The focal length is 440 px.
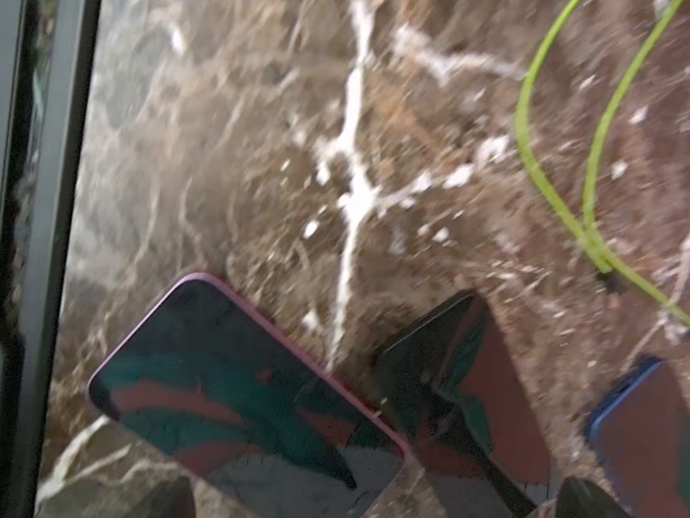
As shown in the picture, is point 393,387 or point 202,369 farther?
point 393,387

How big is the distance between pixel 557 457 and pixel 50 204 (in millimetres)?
305

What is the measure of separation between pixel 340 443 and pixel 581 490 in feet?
0.509

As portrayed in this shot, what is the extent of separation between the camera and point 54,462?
198mm

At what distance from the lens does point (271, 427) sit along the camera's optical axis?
212 mm

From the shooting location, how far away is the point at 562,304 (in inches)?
9.78

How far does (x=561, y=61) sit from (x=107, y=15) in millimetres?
200

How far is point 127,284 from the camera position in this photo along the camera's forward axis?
0.188 metres

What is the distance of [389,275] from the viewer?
0.709 ft

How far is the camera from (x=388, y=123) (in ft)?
0.649

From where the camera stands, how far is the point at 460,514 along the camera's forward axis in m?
0.258

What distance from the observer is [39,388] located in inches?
7.43

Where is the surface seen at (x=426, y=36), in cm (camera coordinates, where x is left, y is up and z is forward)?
(-3.7, 9.2, 19.2)

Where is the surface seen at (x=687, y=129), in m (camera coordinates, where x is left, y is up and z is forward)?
(-0.198, 0.070, 0.240)

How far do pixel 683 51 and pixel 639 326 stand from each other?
152 mm

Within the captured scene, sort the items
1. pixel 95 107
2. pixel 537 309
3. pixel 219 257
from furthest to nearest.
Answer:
pixel 537 309 > pixel 219 257 > pixel 95 107

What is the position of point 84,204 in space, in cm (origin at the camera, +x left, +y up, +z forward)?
(10.1, 2.0, 17.7)

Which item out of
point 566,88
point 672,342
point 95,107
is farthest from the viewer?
point 672,342

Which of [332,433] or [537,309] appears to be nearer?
[332,433]

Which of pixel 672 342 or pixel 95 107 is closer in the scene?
pixel 95 107

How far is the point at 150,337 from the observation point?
0.191m

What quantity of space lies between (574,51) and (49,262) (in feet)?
0.829

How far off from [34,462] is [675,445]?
0.381 meters
